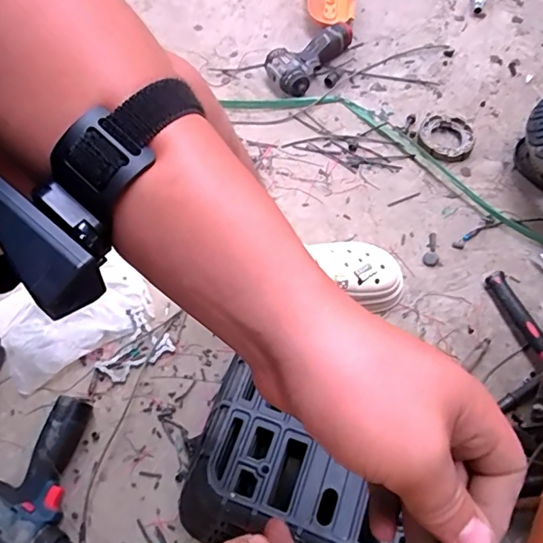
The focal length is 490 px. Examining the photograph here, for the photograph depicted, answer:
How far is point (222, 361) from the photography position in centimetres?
77.5

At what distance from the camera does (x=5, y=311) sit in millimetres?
874

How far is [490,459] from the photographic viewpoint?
21.3 centimetres

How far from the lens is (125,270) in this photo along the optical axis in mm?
869

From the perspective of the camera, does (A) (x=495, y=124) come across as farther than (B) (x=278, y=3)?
No

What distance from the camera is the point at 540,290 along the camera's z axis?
2.629ft

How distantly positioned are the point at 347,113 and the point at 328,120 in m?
0.046

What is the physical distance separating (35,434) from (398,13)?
1.170 metres

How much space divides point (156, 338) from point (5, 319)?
0.969 feet

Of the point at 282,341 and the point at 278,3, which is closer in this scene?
the point at 282,341

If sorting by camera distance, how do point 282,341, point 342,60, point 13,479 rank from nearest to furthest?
point 282,341
point 13,479
point 342,60

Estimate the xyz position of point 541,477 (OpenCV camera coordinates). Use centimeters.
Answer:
(34.7, 26.5, 63.1)

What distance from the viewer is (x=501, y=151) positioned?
37.40 inches

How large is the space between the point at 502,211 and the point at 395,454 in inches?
31.76

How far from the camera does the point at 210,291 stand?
0.693 feet

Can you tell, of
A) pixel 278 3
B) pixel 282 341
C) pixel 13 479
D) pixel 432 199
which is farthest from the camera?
pixel 278 3

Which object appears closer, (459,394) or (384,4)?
(459,394)

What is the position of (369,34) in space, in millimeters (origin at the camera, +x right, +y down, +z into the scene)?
(235, -567, 1176)

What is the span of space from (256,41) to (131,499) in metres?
0.992

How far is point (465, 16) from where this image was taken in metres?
1.150

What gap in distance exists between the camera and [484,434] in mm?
204

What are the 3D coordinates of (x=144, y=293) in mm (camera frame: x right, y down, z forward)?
(-218, 38, 840)

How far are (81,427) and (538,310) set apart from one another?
727 millimetres
